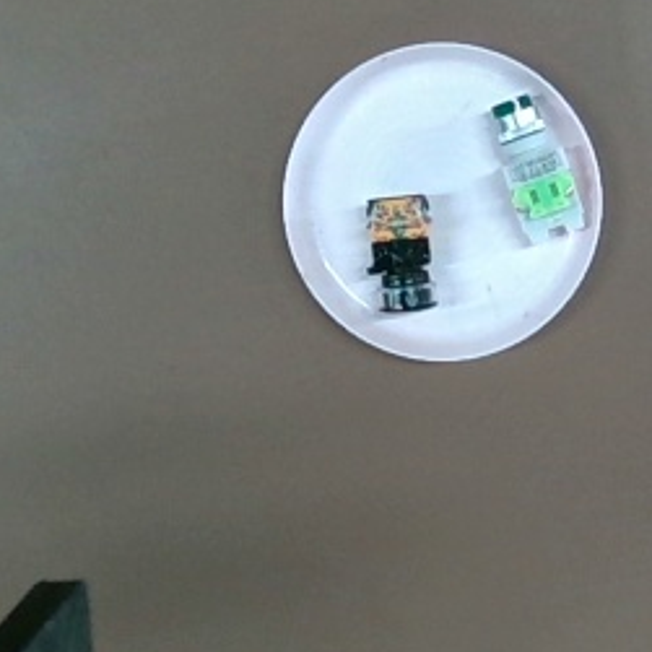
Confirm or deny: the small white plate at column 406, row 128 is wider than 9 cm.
yes
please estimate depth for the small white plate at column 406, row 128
The camera sees the small white plate at column 406, row 128 at a depth of 23.3 in.
